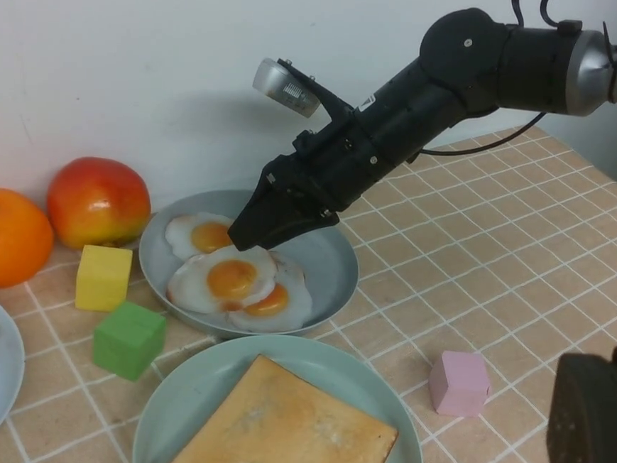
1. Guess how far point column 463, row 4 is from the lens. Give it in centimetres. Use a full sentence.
Relative to the camera, point column 463, row 4 sits at a depth of 69.8cm.
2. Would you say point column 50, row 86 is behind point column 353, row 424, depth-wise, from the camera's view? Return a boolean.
True
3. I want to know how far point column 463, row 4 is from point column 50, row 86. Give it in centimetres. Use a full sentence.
Taking depth into account, point column 463, row 4 and point column 50, row 86 are 43.5cm apart.
